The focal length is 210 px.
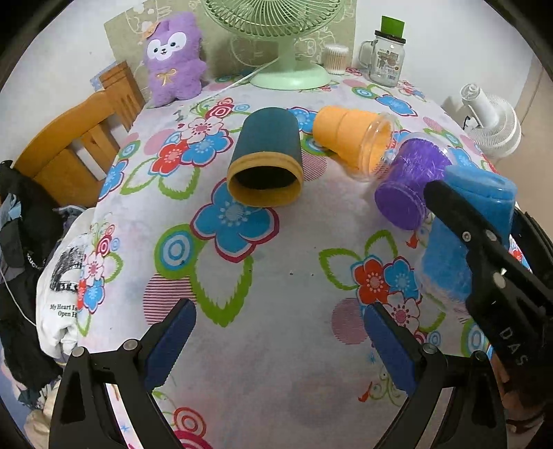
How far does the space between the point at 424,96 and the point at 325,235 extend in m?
0.517

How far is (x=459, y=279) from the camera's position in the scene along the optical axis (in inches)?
3.48

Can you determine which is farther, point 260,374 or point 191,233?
point 191,233

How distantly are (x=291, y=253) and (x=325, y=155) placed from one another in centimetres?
13.2

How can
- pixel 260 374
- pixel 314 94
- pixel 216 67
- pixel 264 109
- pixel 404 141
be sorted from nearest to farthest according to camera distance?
pixel 260 374, pixel 404 141, pixel 264 109, pixel 314 94, pixel 216 67

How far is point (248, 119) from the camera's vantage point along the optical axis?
199mm

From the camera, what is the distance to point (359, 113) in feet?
0.577

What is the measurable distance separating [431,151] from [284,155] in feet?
0.449

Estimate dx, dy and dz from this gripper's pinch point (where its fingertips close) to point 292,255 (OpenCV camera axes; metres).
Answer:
(0.012, -0.022, 0.048)

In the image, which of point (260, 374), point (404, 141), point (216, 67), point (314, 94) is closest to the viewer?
point (260, 374)

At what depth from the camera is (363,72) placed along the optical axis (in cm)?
39.1

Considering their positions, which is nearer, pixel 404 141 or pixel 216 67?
pixel 404 141

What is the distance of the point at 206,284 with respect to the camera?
0.170m

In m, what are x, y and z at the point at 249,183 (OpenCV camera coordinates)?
(-0.029, -0.057, 0.205)

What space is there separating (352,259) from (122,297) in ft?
0.731

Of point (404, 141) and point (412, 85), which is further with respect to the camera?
point (412, 85)

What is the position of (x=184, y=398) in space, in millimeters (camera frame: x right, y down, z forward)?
(-77, 128, 125)

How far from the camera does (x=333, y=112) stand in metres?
0.192

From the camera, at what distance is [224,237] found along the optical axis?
7.45 inches

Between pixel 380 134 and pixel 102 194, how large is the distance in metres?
0.386

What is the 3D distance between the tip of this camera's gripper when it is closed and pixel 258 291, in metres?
0.039

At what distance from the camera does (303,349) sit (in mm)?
143

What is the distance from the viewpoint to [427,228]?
0.183 meters

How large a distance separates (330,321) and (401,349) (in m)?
0.088

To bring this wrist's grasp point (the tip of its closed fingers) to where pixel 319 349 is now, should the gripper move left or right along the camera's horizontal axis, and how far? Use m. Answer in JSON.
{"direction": "right", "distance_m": 0.031}

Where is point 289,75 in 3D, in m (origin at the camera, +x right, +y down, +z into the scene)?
(0.021, -0.324, 0.322)

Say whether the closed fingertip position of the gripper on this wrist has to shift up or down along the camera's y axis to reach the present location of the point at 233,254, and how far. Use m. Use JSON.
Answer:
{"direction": "up", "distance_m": 0.023}
